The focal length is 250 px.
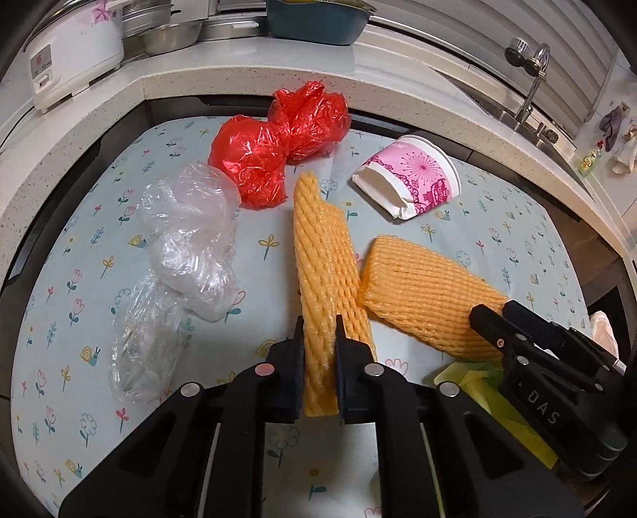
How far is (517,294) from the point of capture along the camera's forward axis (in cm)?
17.8

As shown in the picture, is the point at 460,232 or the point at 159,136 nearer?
the point at 460,232

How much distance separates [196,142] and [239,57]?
6.04 inches

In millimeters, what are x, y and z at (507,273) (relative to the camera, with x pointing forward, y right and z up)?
(190, 186, -15)

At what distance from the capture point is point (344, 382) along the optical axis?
7.7cm

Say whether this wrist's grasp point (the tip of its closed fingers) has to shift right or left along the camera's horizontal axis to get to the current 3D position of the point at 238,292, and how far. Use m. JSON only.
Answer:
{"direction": "left", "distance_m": 0.050}

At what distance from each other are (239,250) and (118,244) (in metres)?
0.111

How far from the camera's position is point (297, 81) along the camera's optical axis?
0.774 ft

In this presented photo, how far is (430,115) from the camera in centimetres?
25.2

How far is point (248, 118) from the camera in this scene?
180 millimetres

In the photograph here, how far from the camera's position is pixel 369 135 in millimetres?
284

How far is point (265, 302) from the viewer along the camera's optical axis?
146mm

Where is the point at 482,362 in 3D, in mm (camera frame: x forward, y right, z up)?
(134, 115, -73)

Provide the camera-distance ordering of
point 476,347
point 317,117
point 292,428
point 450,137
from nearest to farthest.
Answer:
point 292,428
point 476,347
point 317,117
point 450,137

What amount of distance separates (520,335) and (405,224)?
0.131 m

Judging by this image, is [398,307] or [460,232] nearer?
[398,307]

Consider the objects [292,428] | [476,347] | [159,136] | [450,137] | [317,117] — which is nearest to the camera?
[292,428]

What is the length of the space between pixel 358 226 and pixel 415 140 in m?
0.119

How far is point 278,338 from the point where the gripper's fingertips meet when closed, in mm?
26

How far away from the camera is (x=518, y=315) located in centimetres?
13.5

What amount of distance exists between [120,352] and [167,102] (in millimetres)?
331

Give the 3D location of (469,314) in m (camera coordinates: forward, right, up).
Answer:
(0.142, 0.103, -0.038)

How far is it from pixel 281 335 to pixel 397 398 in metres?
0.086

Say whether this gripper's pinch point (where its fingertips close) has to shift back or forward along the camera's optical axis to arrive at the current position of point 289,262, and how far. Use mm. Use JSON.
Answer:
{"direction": "forward", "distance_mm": 34}

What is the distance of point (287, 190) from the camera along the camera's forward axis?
0.667 feet

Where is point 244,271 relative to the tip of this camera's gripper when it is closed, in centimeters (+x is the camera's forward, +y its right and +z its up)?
(2.5, -4.9, 2.6)
